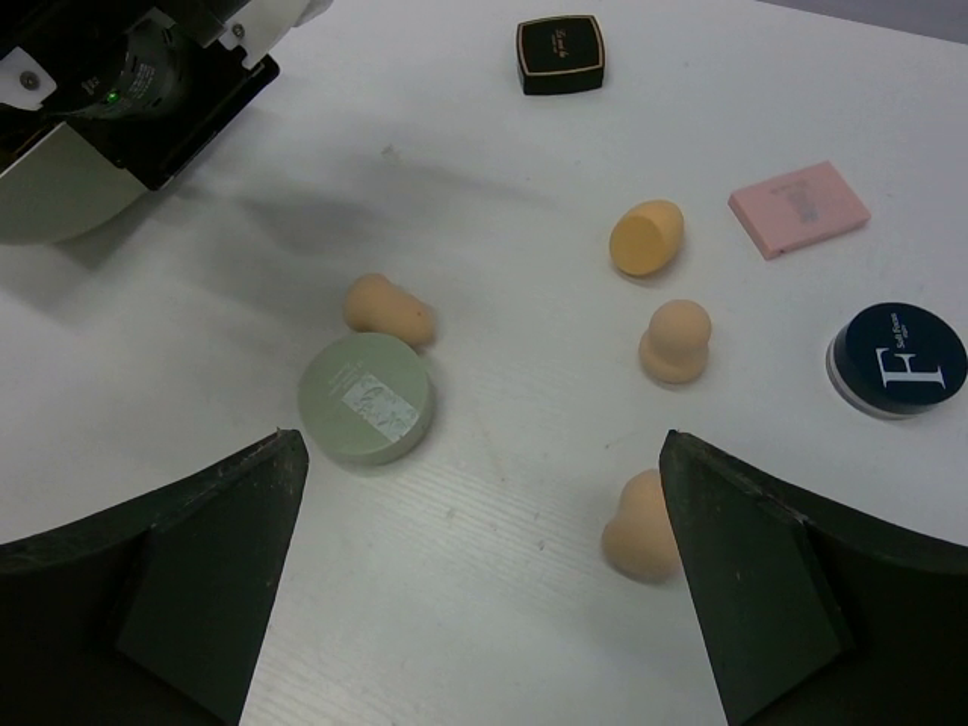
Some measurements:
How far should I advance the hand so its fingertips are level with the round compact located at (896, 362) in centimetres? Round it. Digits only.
13
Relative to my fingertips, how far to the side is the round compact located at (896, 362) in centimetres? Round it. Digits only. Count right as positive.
23
